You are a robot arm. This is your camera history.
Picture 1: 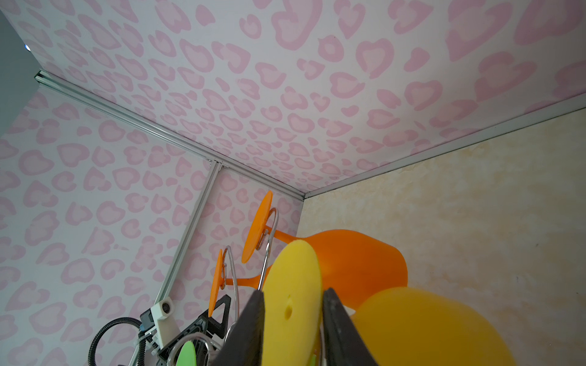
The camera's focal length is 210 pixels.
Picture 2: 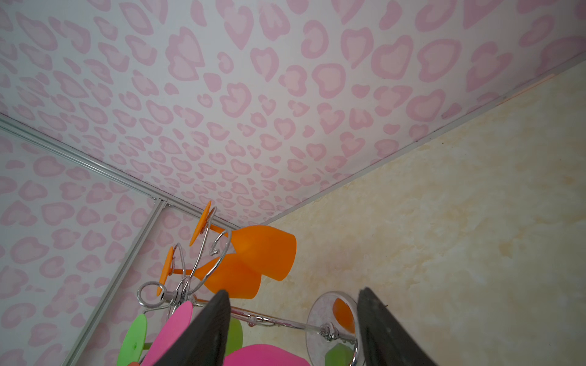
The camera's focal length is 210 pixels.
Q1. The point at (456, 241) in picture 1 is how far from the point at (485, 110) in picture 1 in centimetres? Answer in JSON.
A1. {"result_cm": 21.6}

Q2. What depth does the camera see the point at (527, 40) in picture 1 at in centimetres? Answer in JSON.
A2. {"result_cm": 25.9}

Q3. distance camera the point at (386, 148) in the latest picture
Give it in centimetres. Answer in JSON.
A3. {"result_cm": 54.0}

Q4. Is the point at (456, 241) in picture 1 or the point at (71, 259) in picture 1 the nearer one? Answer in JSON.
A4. {"result": "point at (456, 241) in picture 1"}

